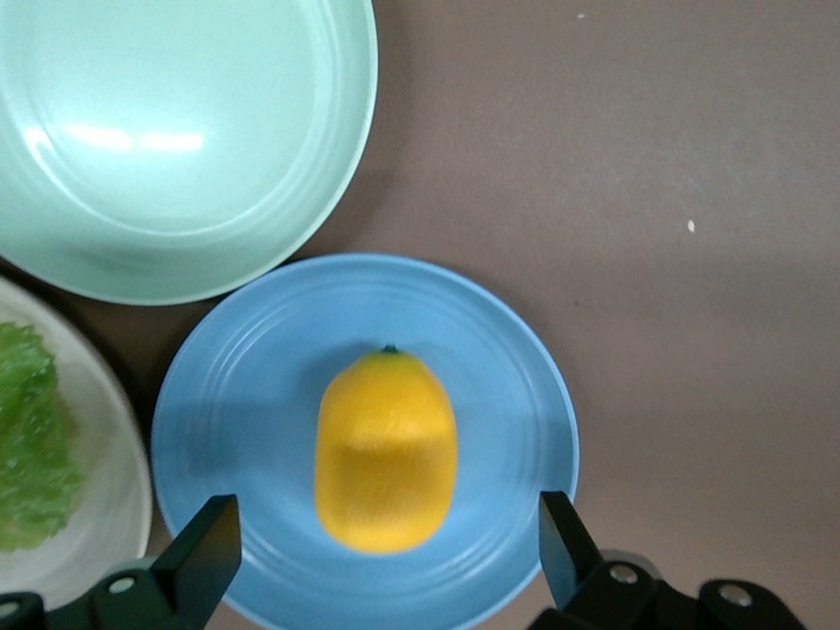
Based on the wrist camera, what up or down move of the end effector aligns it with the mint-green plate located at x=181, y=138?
That's 0.130 metres up, gripper frame.
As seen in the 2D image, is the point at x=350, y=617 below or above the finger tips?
In the 2D image, the point at x=350, y=617 is below the finger tips.
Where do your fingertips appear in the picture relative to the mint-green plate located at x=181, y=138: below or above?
The fingertips appear below the mint-green plate located at x=181, y=138 in the picture.
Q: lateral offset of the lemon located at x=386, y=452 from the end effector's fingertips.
About 0.003 metres to the left, I think.
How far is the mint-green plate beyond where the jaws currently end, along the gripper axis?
Something like 0.071 metres.
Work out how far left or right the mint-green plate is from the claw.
Probably 0.093 metres to the left.
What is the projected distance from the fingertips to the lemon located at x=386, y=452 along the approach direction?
0.031 metres.
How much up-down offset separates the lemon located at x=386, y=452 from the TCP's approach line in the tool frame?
Offset is 0.005 metres up.
